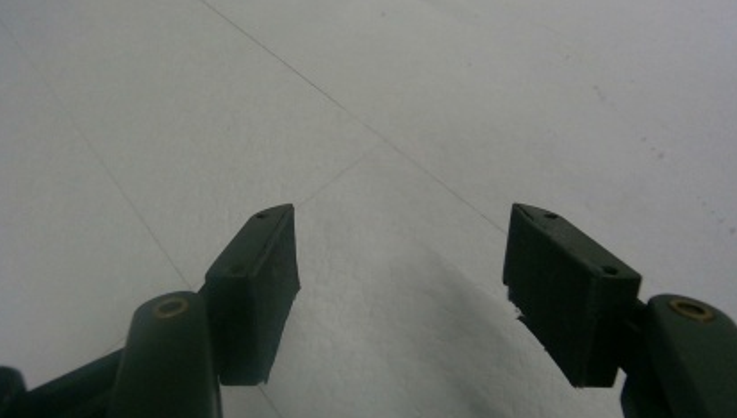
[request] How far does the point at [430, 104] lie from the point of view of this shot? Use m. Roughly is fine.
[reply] ~0.17 meters
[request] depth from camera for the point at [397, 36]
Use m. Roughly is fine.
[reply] ~0.20 meters
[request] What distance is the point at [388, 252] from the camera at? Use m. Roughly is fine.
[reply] ~0.14 meters
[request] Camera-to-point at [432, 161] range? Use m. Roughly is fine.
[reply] ~0.16 meters
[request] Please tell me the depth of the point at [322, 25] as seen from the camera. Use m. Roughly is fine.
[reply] ~0.21 meters
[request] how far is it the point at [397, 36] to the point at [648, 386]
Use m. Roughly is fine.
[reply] ~0.18 meters
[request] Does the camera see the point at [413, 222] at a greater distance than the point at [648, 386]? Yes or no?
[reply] yes
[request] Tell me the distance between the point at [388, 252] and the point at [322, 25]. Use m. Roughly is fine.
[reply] ~0.14 meters
